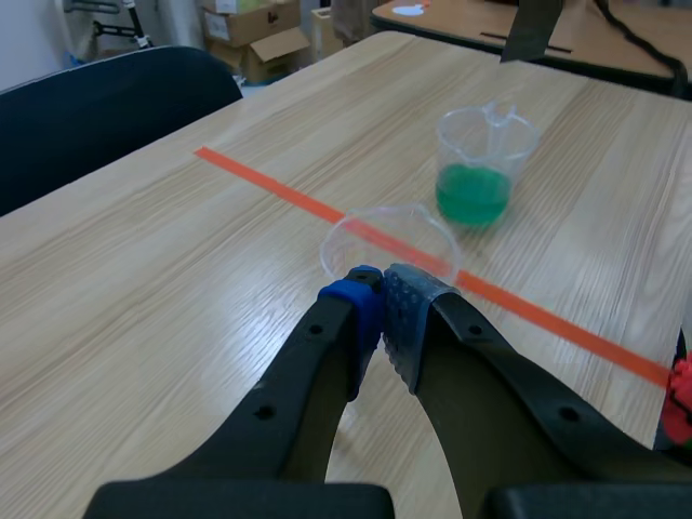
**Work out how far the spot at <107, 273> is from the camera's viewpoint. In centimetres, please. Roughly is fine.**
38 cm

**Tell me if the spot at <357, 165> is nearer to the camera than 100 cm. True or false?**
True

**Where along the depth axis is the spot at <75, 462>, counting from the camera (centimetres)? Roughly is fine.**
27 cm

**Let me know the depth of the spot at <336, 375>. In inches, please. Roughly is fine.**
3 in

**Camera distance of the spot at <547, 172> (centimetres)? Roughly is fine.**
50 cm

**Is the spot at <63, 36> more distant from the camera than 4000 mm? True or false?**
False

